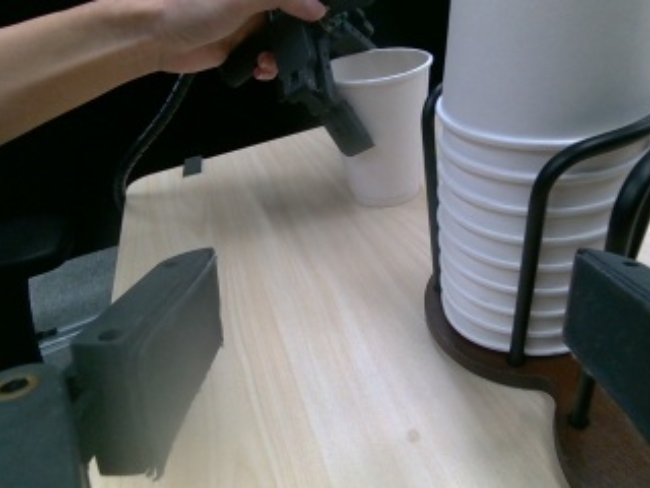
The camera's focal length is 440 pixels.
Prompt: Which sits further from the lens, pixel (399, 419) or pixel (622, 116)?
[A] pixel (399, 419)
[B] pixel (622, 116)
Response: [A]

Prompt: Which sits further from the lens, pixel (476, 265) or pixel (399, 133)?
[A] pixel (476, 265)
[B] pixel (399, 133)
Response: [B]

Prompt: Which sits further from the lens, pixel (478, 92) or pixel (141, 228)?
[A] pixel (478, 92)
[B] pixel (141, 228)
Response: [B]

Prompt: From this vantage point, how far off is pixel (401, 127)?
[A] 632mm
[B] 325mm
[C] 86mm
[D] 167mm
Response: [B]

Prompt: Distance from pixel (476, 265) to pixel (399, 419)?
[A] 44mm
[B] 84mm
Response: [B]

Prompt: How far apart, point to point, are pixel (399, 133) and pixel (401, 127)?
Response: 5mm

